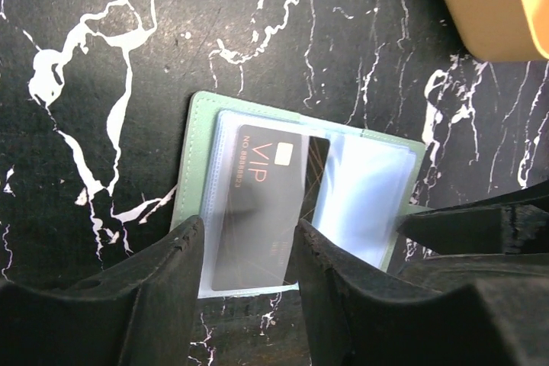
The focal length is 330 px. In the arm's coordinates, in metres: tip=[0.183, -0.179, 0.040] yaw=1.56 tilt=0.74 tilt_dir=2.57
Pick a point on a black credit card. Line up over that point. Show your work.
Black credit card: at (258, 175)
Going straight down, the gripper lands at: (231, 212)
Gap right in the image ≈ 0.015 m
Gap up in the image ≈ 0.017 m
Image right, in the arm's axes = (cos(yaw), sin(yaw)) = (cos(1.56), sin(1.56)) = (0.011, 1.000)
Image up, in the arm's axes = (-sin(yaw), cos(yaw)) = (-1.000, 0.011)
Move = gap right · image right + gap up · image up = 0.015 · (0.011, 1.000) + 0.017 · (-1.000, 0.011) = (-0.017, 0.015) m
Target = tip + move = (0.183, -0.179) + (-0.017, 0.015) = (0.166, -0.164) m
Length of the move = √((-0.017)² + 0.015²) = 0.023 m
Lined up to begin with (within 0.02 m)? 0.023 ≥ 0.02, so no
